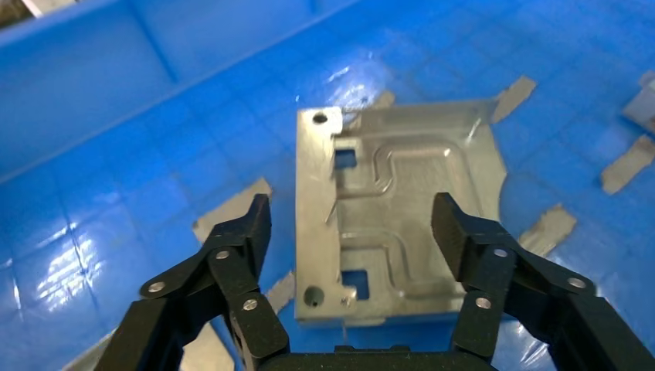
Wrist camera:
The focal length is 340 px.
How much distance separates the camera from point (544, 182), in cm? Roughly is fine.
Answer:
22
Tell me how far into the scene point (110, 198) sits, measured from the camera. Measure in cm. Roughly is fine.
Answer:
25
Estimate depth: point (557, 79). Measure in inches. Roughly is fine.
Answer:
11
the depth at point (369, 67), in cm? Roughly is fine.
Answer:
29
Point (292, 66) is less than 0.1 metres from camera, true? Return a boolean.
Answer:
false
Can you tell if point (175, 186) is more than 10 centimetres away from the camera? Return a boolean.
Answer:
true
